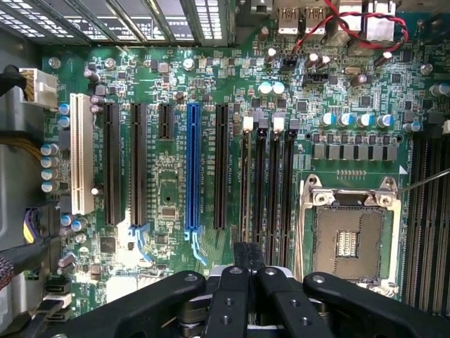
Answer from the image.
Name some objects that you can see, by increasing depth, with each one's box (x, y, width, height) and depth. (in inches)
white power connector: [19, 68, 39, 41], 7.3 in
green computer motherboard: [43, 14, 402, 301], 7.9 in

